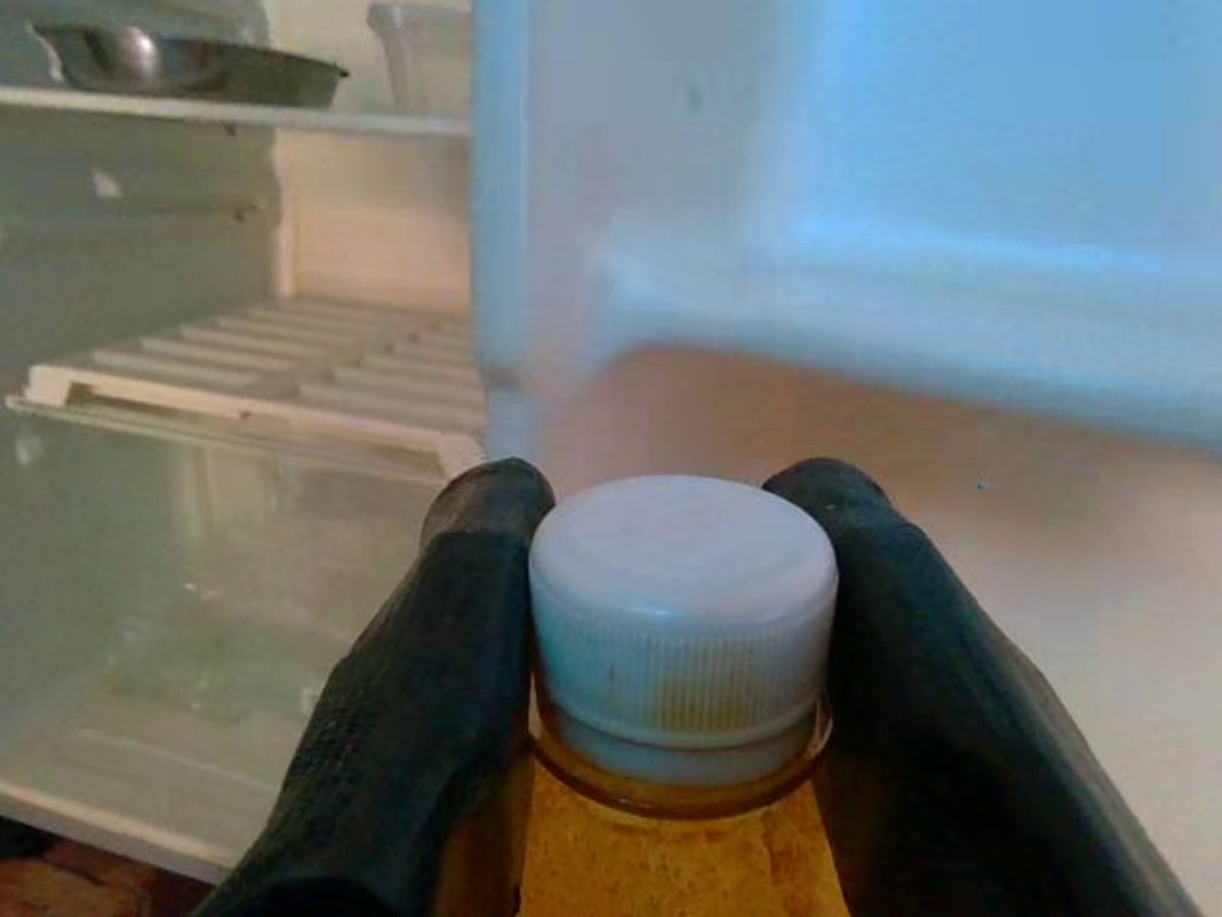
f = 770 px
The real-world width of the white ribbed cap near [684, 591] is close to 2.6 centimeters.
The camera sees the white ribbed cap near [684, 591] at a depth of 6.5 centimeters.
